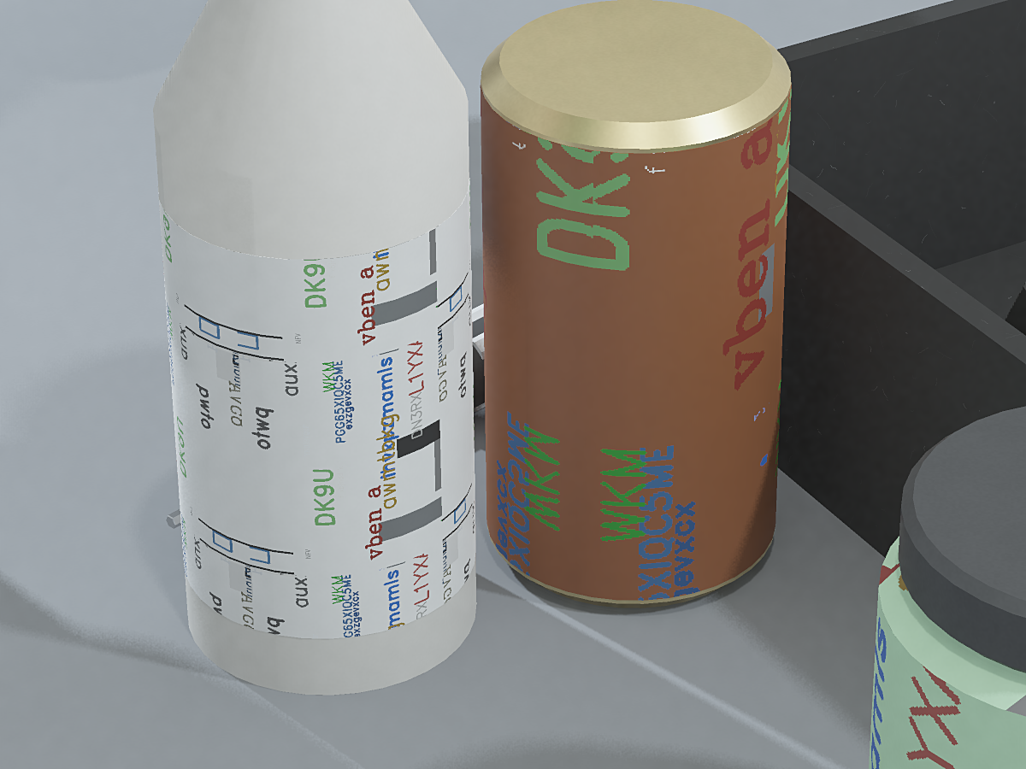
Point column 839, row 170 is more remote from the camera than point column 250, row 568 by 127mm.
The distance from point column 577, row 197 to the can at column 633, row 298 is 26mm.
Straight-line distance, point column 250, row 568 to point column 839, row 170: 208mm.
